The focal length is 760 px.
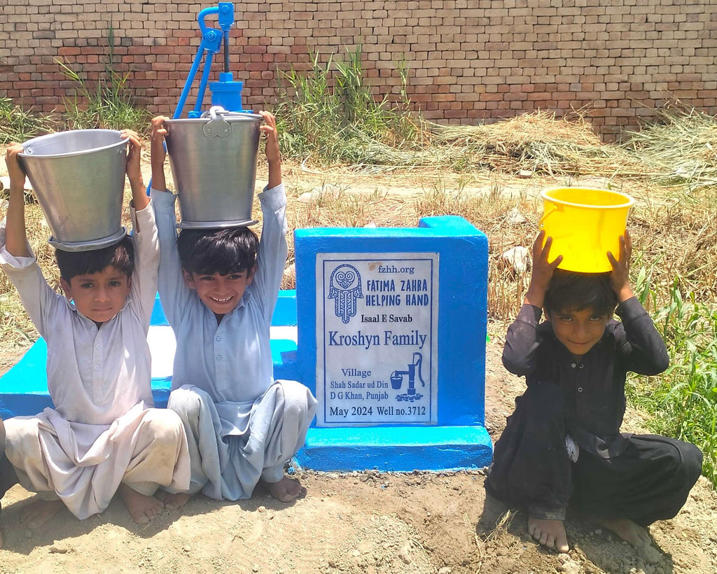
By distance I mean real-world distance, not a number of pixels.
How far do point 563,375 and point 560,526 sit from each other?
520mm

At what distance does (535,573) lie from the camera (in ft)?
8.29

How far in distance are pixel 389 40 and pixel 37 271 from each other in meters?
7.97

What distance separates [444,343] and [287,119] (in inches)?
286

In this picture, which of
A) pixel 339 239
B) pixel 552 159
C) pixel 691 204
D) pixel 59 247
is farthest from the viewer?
pixel 552 159

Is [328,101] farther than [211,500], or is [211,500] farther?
[328,101]

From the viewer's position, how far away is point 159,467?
263 cm

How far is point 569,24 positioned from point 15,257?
8.75m

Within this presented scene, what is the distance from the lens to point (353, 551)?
2.57 meters

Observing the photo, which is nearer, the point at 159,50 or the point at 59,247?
the point at 59,247

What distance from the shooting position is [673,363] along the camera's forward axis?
3961 millimetres

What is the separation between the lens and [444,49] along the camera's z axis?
31.9ft

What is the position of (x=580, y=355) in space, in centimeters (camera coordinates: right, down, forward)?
(78, 24, 266)

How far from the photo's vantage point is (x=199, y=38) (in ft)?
31.1

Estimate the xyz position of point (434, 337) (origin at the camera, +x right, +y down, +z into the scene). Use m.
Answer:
(0.31, 0.20, 3.05)

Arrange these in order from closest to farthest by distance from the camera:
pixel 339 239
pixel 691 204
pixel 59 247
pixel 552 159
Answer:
pixel 59 247, pixel 339 239, pixel 691 204, pixel 552 159

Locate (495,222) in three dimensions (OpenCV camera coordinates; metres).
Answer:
(1.10, -0.52, 6.10)

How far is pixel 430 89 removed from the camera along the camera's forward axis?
390 inches

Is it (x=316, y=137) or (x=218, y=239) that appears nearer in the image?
(x=218, y=239)

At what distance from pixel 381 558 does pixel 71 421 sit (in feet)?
3.85

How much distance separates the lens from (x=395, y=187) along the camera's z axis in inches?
317

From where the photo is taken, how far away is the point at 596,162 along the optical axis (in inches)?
353

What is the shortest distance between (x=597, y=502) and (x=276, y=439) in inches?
45.8
